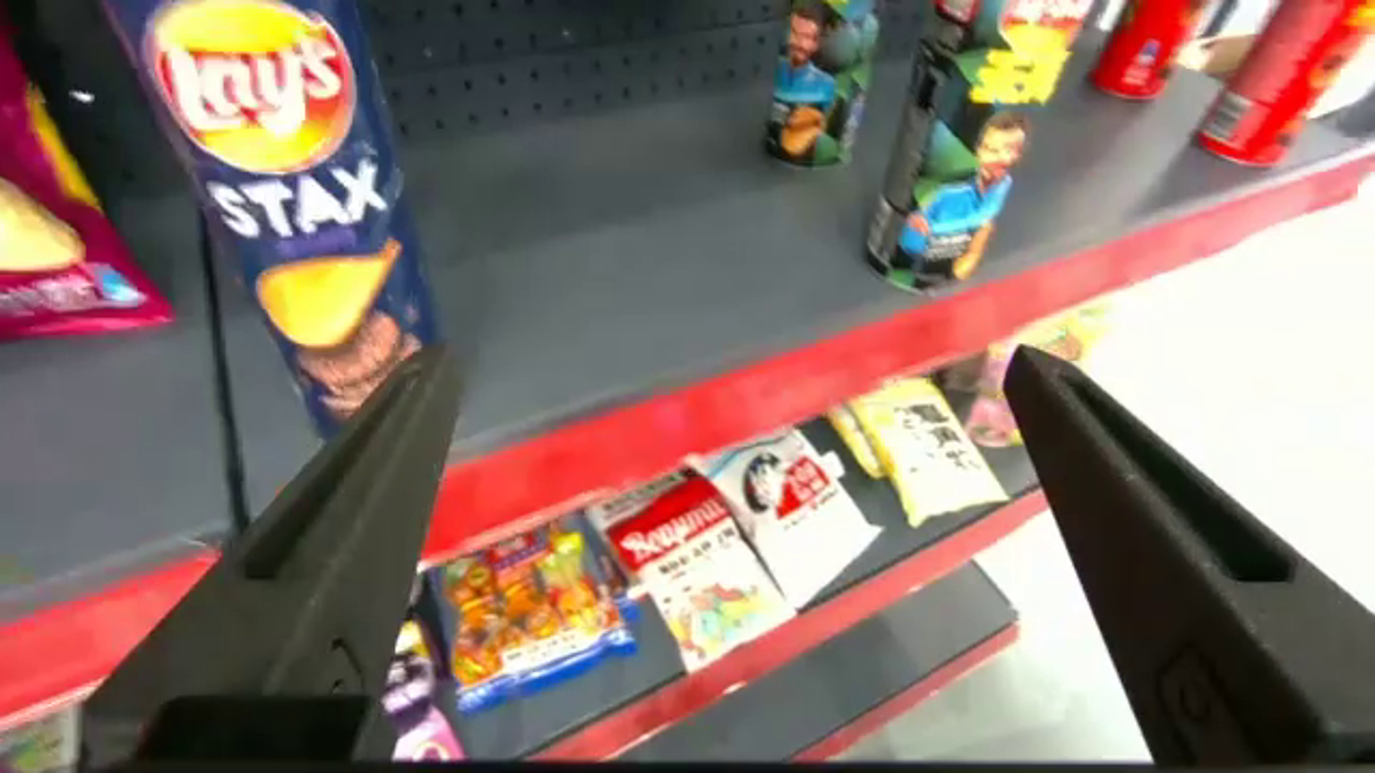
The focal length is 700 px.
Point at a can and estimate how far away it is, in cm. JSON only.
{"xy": [254, 67], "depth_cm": 18.5}
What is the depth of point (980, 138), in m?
0.351
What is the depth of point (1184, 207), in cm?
49.3
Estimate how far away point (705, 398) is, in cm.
33.5
